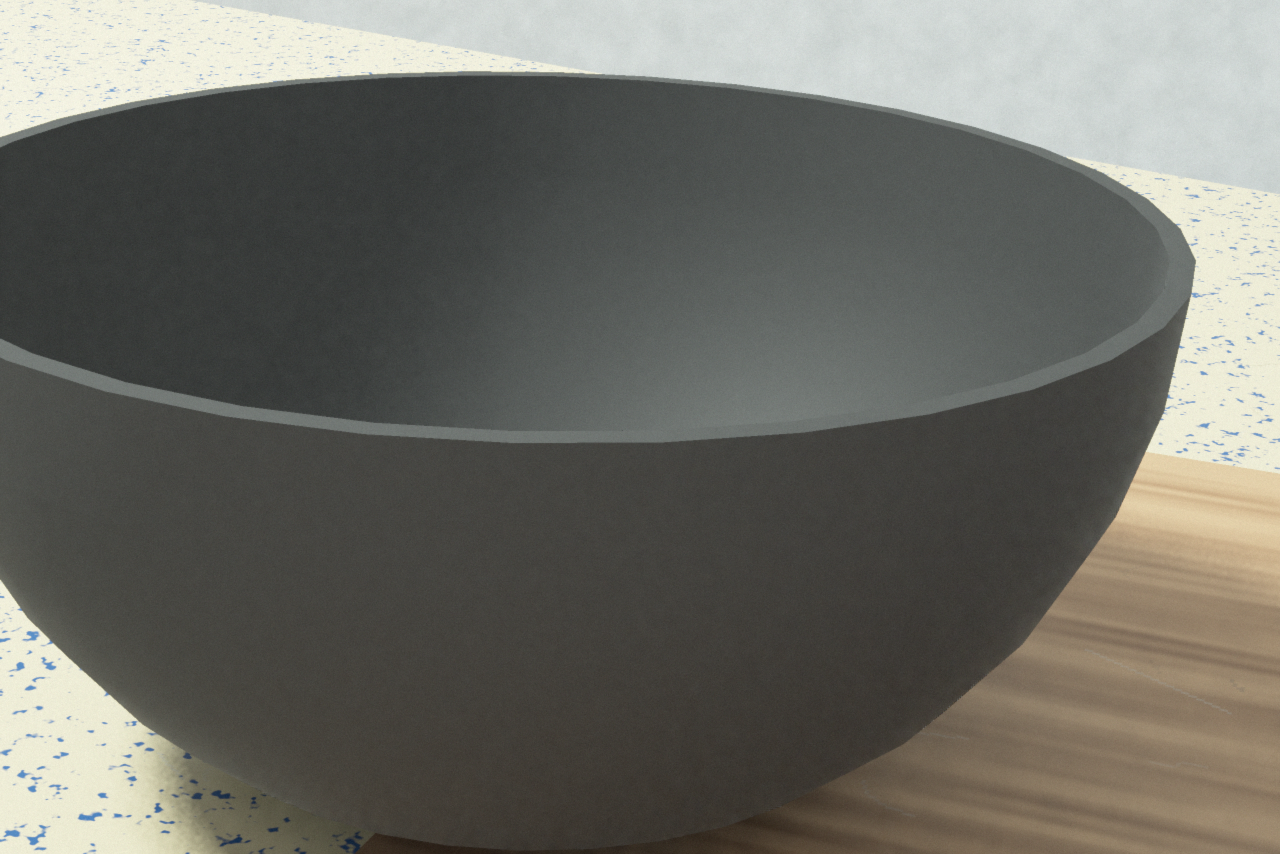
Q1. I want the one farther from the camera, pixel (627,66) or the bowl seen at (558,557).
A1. pixel (627,66)

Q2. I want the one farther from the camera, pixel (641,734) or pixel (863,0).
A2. pixel (863,0)

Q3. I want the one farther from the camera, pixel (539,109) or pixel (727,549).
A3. pixel (539,109)

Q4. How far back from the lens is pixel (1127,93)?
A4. ~3.73m

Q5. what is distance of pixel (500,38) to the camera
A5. ~3.97m

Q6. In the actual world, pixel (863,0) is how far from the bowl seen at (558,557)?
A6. ~3.66m

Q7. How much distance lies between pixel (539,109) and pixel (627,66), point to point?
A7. ~3.61m

